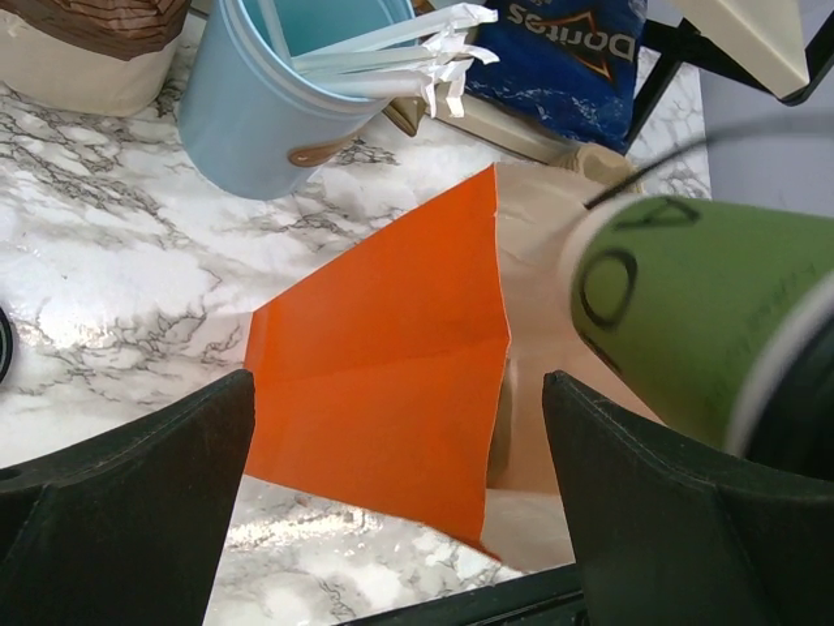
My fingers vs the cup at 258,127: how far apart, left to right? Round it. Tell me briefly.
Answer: From here, 3 in to the left.
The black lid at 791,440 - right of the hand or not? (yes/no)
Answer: yes
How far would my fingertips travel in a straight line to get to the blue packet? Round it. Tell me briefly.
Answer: The blue packet is 17 in away.
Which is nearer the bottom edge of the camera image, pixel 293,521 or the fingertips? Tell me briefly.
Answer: Pixel 293,521 is closer to the bottom edge than the fingertips.
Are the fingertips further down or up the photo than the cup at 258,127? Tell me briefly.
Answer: The fingertips are further down in the photo.
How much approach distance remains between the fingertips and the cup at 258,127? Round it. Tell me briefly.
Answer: About 8 in, forward only.
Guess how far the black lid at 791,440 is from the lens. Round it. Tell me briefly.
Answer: It's about 4 in away.
